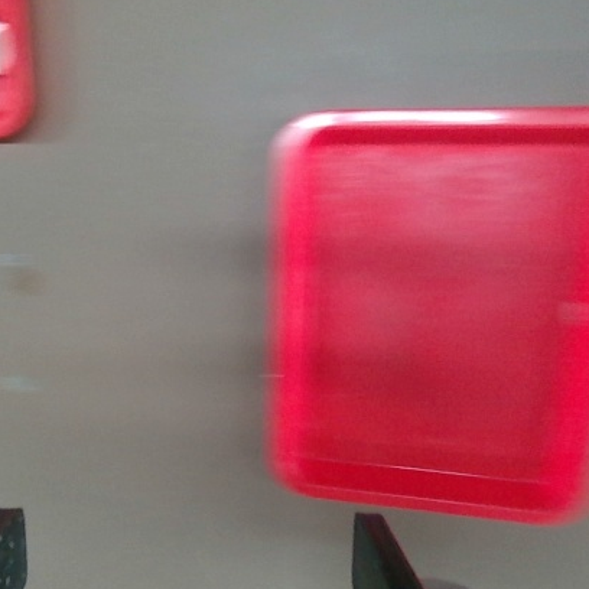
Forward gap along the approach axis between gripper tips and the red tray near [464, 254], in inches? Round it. 12 inches from the fingertips.
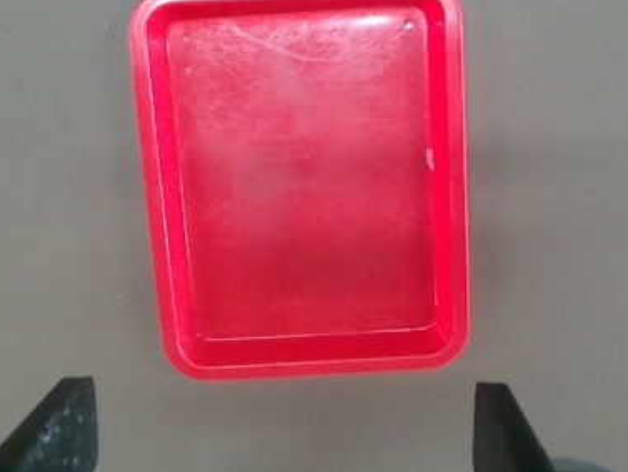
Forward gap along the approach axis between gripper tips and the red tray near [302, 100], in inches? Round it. 16 inches from the fingertips.
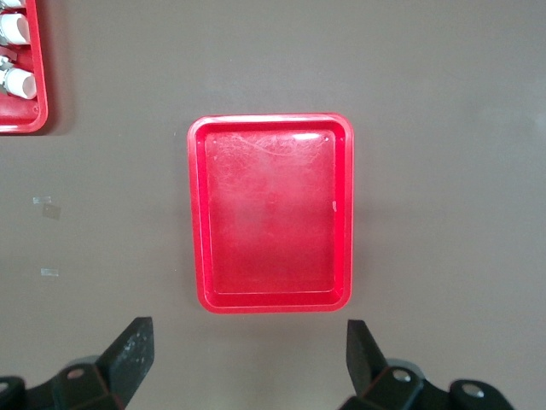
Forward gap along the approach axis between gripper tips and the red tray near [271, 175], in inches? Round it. 16 inches from the fingertips.
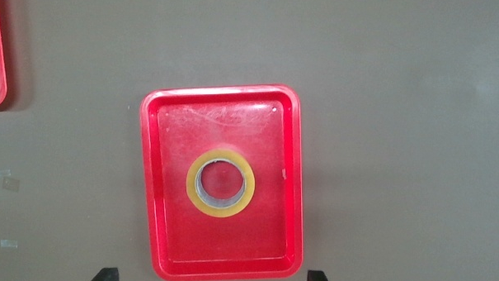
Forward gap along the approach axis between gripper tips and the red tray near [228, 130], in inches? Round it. 16 inches from the fingertips.
